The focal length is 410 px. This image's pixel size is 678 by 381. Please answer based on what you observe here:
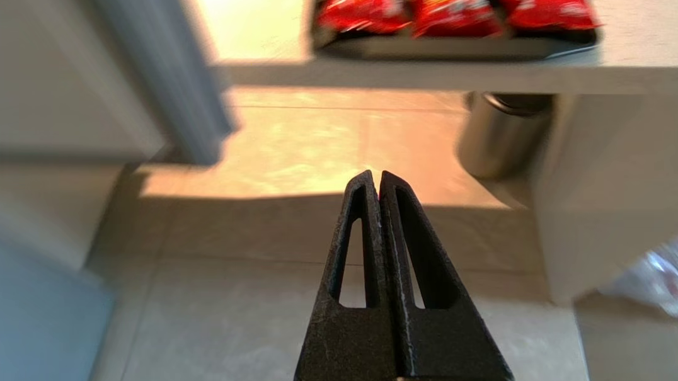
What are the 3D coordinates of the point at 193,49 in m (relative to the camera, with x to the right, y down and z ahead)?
(-0.130, -0.125, 0.363)

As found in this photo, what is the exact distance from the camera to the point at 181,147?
395mm

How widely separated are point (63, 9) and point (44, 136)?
15.7cm

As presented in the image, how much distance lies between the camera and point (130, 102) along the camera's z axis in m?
0.34

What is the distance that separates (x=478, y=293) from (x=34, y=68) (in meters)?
1.20

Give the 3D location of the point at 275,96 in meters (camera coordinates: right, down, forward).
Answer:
(-0.250, -0.368, 1.596)

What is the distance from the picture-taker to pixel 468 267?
4.135 ft

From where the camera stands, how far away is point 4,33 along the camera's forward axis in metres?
0.27

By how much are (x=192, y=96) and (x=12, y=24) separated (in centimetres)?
13.7

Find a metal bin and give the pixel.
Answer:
(499, 133)

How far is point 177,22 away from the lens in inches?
13.07

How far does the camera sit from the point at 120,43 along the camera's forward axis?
0.29m

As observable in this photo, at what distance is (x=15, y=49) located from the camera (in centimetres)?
28.2

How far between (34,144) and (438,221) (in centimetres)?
113.8

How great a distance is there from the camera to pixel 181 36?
34.2 cm
